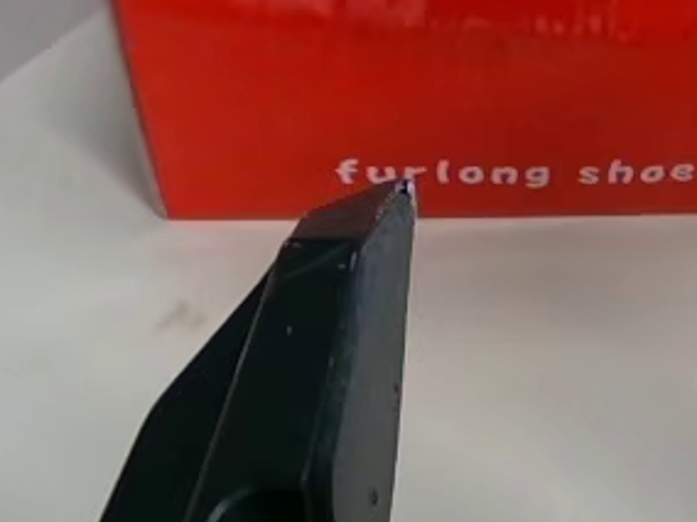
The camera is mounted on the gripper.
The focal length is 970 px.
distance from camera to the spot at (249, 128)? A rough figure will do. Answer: 24 cm, roughly.
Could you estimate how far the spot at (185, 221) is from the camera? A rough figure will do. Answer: The camera is 27 cm from the spot at (185, 221).
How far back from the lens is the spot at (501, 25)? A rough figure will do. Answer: Somewhere near 21 cm.
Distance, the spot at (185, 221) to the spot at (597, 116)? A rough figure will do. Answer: Approximately 11 cm.
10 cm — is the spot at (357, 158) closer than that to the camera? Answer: no
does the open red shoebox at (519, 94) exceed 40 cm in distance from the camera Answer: no
